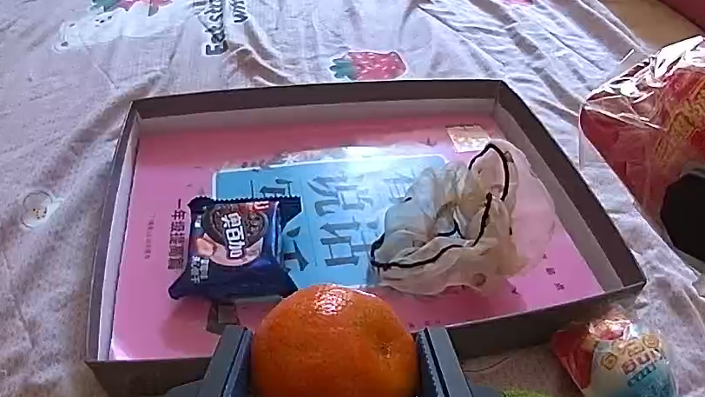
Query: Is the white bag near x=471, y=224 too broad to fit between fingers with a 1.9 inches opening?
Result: yes
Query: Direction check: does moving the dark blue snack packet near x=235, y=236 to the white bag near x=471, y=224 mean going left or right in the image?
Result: right
